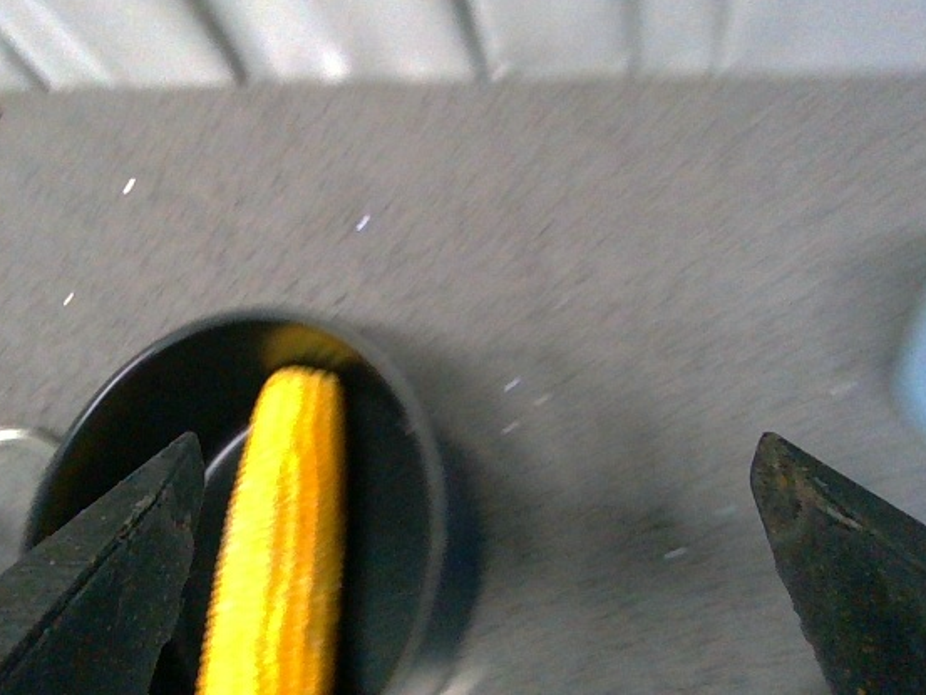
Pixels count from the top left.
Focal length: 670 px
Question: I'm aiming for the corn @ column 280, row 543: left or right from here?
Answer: left

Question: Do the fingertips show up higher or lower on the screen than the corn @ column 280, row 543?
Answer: higher

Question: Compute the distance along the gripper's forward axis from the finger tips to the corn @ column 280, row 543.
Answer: ~11.3 cm

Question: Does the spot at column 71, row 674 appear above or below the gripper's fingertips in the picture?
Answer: below

